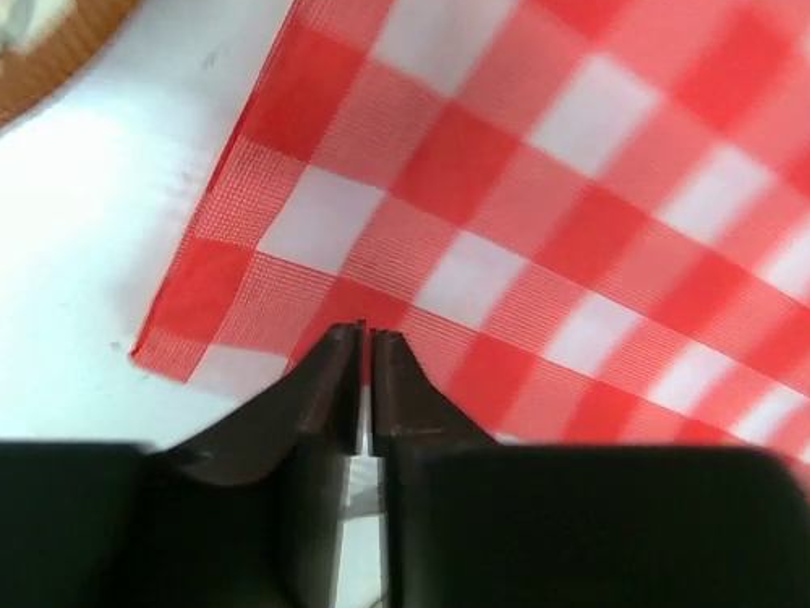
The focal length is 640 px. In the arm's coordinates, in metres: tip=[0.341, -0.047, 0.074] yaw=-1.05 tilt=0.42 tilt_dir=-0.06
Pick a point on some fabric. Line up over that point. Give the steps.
Fabric: pixel (571, 133)
Where the gripper would land: (328, 238)
Offset right in the image ≈ 0.076 m
Offset up in the image ≈ 0.028 m
Image right, in the arm's axes = (cos(yaw), sin(yaw)) = (cos(-1.05), sin(-1.05)) = (0.498, -0.867)
Image up, in the arm's axes = (-sin(yaw), cos(yaw)) = (0.867, 0.498)
Move = offset right · image right + offset up · image up = 0.076 · (0.498, -0.867) + 0.028 · (0.867, 0.498) = (0.062, -0.052) m
Target = tip + move = (0.341, -0.047) + (0.062, -0.052) = (0.403, -0.099) m
Length of the move = √(0.062² + (-0.052)²) = 0.081 m
Already lined up (within 0.02 m)? 0.081 ≥ 0.02, so no
